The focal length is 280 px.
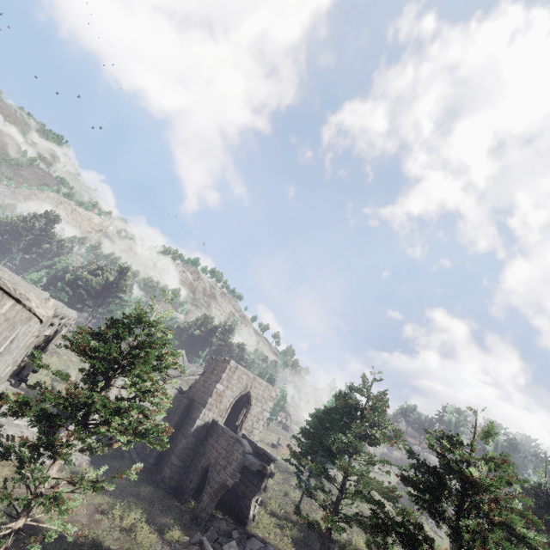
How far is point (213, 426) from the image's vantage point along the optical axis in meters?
21.4

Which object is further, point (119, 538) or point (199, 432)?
point (199, 432)

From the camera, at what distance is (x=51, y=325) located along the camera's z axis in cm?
955

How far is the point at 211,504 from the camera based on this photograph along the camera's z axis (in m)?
16.5

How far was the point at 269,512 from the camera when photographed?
21.0m

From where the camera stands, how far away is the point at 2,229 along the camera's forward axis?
181 feet

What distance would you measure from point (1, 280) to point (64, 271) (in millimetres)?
61822

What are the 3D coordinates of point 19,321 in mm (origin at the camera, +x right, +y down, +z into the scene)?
(-7158, 1311, 7699)

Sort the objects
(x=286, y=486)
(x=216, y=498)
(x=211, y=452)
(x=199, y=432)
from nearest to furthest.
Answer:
(x=216, y=498) < (x=211, y=452) < (x=199, y=432) < (x=286, y=486)

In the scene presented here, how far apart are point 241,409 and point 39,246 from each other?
50.8 metres

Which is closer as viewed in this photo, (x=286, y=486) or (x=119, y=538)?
(x=119, y=538)

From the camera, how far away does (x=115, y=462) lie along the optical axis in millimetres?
20125

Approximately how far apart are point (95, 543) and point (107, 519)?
2.21 m

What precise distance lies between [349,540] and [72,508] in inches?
866

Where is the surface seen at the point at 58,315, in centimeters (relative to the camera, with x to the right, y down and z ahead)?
(-750, 142, 955)

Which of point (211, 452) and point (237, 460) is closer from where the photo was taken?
point (237, 460)

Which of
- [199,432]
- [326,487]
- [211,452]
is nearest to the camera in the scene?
[211,452]

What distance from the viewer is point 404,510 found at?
24.8 feet

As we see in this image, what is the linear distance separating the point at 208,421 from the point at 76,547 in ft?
36.7

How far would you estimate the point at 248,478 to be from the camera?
19828mm

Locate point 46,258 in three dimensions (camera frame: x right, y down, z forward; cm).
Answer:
(-5419, -398, 6531)

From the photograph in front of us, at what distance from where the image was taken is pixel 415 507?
118 feet

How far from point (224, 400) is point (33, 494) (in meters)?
15.0
